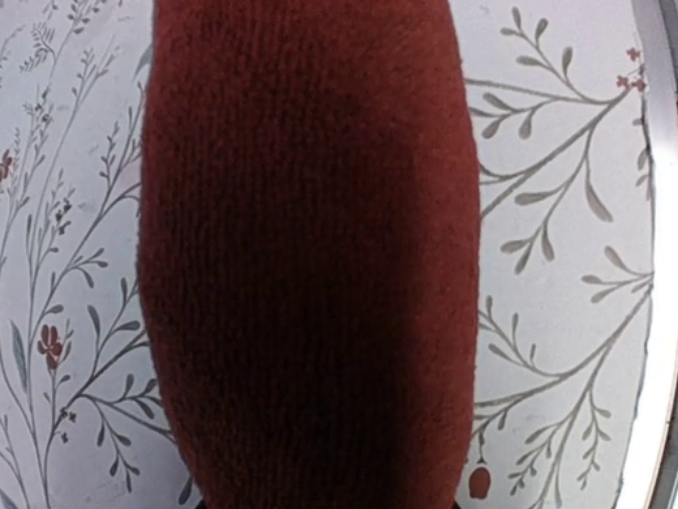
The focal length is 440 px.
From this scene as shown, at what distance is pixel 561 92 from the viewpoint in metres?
0.10

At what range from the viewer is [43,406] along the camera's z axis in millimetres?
134

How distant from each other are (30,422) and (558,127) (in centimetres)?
20.3

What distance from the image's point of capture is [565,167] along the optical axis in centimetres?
9.9

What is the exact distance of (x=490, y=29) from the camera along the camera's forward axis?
4.25 inches

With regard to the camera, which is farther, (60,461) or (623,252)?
(60,461)

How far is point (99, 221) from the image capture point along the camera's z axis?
13.4 cm

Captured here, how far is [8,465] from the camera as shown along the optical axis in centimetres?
13.8

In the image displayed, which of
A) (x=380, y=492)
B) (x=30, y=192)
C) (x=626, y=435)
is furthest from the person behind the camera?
(x=30, y=192)

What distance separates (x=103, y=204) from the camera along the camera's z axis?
13.5 centimetres

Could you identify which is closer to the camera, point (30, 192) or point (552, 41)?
point (552, 41)

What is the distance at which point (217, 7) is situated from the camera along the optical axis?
57mm

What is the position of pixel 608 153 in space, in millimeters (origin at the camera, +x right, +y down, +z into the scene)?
(68, -26, 96)

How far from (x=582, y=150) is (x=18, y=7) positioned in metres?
0.28

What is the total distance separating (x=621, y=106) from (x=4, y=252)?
223mm

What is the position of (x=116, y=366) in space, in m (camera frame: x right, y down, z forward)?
(-0.070, 0.035, 0.126)

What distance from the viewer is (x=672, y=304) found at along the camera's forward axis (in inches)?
3.44

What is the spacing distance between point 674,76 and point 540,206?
0.08 meters

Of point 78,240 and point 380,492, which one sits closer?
point 380,492

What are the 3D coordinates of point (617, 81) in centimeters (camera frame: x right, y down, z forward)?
(7.5, -4.7, 9.7)

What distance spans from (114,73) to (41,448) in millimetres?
146

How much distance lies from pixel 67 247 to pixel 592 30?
18.2 cm

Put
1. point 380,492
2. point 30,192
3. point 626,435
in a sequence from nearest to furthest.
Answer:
1. point 380,492
2. point 626,435
3. point 30,192
